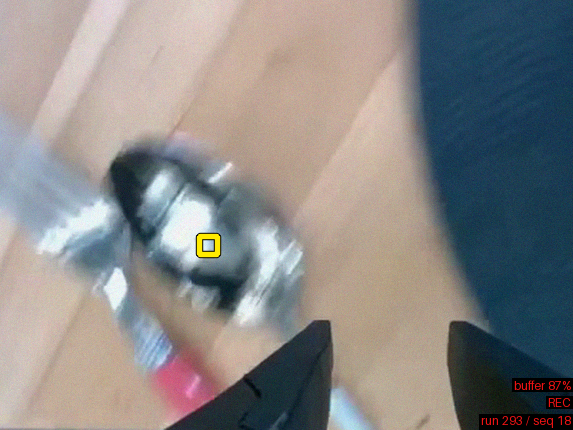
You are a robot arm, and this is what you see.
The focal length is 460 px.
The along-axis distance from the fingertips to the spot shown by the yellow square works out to forty-two millimetres.
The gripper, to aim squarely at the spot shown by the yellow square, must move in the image up.
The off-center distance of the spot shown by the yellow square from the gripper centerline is fifty millimetres left.
